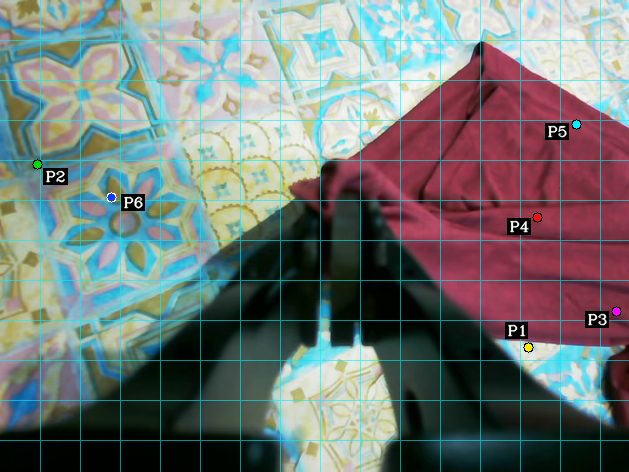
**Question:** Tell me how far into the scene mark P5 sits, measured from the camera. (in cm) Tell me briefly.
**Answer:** Mark P5 is at a depth of 33.5 cm.

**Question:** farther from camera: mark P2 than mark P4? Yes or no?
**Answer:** no

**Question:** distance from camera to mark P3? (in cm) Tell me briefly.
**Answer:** From the viewpoint of this photo, mark P3 is 28.7 cm away.

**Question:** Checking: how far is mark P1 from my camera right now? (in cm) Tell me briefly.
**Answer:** The z-distance from the camera to mark P1 is 27.3 cm.

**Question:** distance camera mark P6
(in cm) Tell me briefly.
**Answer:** Looking through the camera, mark P6 is about 23.6 cm away.

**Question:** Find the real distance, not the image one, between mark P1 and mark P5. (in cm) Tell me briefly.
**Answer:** Measured in 3D, the distance from mark P1 to mark P5 is 22.9 cm.

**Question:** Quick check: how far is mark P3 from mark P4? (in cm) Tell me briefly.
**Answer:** The distance separating mark P3 and mark P4 is roughly 10.7 cm.

